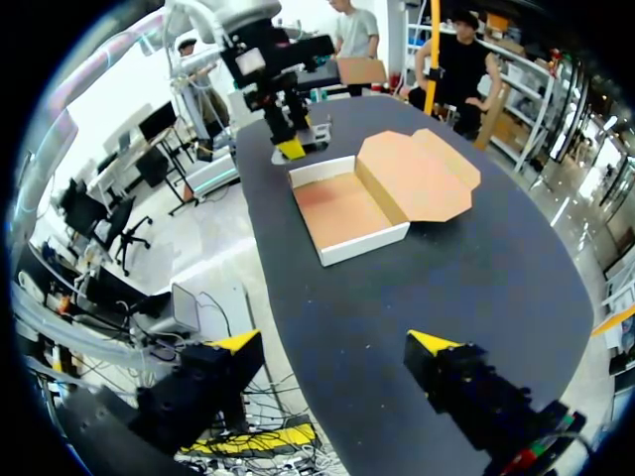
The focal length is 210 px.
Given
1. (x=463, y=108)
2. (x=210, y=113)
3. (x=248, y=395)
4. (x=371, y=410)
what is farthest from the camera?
(x=210, y=113)

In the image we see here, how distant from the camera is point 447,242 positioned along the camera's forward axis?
32.1 cm

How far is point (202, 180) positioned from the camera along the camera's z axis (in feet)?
4.67

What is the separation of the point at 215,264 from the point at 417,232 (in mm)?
1280

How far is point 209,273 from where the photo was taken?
119.1 centimetres

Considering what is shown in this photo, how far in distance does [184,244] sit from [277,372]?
1231mm

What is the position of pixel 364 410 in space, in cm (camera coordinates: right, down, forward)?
(4.2, 19.7, 20.7)

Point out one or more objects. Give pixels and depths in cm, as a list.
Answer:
- box (347,212): 36.4 cm

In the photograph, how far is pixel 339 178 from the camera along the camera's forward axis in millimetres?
413

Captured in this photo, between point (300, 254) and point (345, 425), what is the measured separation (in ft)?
0.87

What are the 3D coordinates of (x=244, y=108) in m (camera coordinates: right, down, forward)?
(-1.172, -1.963, 2.106)

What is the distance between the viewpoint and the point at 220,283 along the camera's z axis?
114.6 cm

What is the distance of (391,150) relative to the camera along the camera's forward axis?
1.211ft

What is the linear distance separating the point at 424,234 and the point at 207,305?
3.662ft

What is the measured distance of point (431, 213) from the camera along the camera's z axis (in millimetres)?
288

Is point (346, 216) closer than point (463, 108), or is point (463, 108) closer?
point (346, 216)

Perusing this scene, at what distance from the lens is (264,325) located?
98.8cm

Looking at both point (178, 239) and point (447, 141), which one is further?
point (178, 239)
